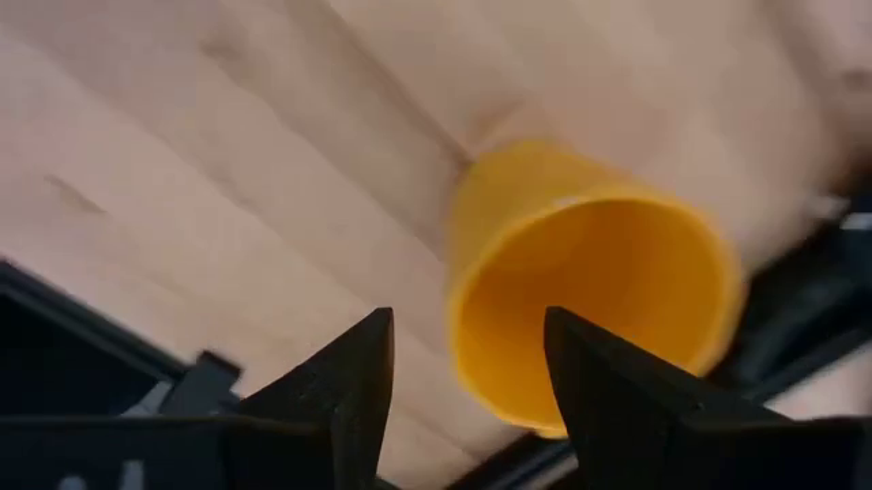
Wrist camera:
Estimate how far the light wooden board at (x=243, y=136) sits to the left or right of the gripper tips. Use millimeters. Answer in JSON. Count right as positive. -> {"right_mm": -95}
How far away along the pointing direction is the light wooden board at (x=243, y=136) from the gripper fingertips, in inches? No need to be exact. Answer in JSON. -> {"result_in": 4}
